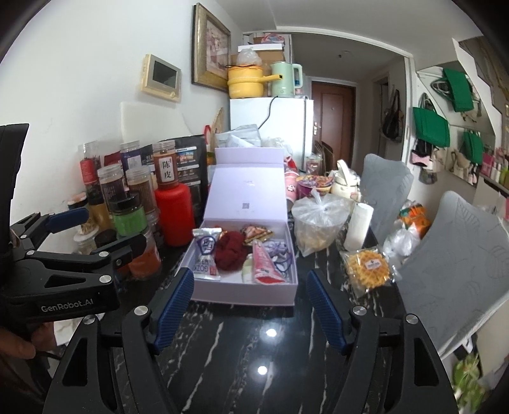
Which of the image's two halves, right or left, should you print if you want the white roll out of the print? Left.
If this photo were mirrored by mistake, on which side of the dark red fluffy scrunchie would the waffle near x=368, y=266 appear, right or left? Left.
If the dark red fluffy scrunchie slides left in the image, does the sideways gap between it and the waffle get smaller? No.
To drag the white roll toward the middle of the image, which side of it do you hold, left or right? Left.
